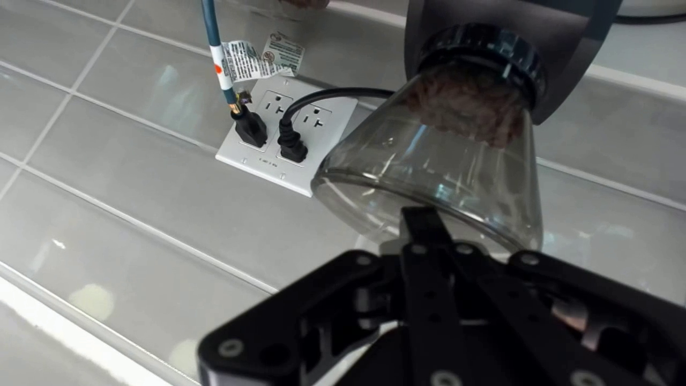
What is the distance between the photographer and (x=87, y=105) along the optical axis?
47.1 cm

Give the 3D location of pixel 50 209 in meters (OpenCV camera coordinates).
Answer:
(-0.325, 0.017, 0.433)

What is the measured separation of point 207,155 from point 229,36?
0.504ft

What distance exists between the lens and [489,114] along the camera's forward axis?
0.679 feet

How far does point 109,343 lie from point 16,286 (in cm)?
13.4

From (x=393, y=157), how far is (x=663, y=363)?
12.5cm

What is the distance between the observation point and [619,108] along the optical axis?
0.36 meters

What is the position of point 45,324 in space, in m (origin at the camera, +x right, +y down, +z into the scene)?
(-0.298, 0.129, 0.391)

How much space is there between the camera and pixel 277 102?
41.7 centimetres

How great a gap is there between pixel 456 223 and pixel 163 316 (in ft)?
1.03

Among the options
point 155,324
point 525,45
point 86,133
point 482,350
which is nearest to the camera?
point 482,350

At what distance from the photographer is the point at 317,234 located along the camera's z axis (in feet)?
1.22

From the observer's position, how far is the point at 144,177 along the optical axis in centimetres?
42.5

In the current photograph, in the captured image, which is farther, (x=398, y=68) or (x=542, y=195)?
(x=398, y=68)

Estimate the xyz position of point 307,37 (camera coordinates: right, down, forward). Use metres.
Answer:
(-0.043, -0.178, 0.443)

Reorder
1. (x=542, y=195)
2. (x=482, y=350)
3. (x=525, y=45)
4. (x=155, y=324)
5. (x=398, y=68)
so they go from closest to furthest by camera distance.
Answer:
1. (x=482, y=350)
2. (x=525, y=45)
3. (x=542, y=195)
4. (x=155, y=324)
5. (x=398, y=68)

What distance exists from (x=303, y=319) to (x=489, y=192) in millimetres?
119

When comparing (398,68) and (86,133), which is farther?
(86,133)

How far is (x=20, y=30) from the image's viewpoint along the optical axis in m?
0.53

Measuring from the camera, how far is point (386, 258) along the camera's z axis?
0.431ft

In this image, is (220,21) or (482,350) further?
(220,21)

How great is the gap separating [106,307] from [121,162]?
157 mm

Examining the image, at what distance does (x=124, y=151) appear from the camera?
441 mm
